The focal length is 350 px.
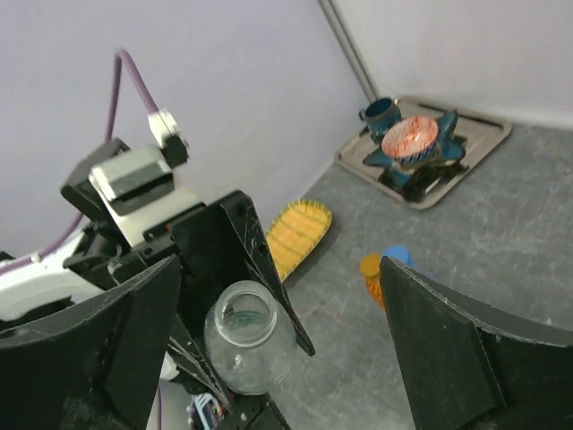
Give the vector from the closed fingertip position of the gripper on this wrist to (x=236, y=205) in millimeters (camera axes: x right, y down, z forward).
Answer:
(-32, -28, 101)

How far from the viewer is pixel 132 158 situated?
21.1 centimetres

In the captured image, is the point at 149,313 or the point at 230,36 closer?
the point at 149,313

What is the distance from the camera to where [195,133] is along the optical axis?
0.80 metres

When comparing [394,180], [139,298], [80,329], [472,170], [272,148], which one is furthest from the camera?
[272,148]

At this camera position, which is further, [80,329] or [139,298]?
[139,298]

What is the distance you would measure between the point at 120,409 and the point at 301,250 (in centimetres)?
69.2

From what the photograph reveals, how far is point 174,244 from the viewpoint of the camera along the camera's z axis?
9.72 inches

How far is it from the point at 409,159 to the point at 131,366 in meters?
0.70

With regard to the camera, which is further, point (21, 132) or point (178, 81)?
point (178, 81)

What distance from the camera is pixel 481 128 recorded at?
2.366ft

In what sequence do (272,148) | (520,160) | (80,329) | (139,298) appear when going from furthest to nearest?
(272,148) → (520,160) → (139,298) → (80,329)

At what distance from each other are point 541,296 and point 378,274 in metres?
0.22

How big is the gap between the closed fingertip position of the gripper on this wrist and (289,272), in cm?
60.2

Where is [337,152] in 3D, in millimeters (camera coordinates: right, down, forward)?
(142, -168, 937)

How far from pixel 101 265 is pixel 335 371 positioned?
416 mm

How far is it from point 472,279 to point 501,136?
0.30 meters

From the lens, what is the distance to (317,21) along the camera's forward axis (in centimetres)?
85.2

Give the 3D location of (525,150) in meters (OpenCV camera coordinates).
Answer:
(0.441, -0.120, 0.635)

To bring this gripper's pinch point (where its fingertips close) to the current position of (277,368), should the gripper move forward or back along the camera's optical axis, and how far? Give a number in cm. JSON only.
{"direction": "forward", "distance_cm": 6.4}

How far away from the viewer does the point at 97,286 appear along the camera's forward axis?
368 mm

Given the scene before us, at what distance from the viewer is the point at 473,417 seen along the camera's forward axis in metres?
0.08

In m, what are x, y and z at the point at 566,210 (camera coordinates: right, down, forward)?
(0.433, -0.007, 0.532)

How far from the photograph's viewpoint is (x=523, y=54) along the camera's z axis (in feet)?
1.98

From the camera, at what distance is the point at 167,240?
24.7 cm

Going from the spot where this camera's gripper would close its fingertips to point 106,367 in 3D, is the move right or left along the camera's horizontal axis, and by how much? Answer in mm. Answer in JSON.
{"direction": "left", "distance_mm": 43}

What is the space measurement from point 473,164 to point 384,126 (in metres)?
0.25
